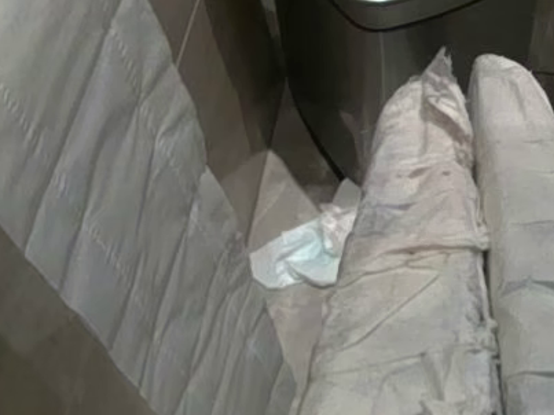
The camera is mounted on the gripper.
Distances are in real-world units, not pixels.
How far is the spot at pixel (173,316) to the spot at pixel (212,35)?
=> 16.1 inches
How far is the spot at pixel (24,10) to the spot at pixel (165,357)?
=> 6.8 inches
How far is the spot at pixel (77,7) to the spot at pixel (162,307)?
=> 5.5 inches
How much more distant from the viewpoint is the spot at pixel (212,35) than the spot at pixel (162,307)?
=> 14.9 inches
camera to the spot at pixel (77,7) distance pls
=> 10.1 inches
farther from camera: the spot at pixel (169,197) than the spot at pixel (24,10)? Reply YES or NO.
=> YES
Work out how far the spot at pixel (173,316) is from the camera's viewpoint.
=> 14.7 inches
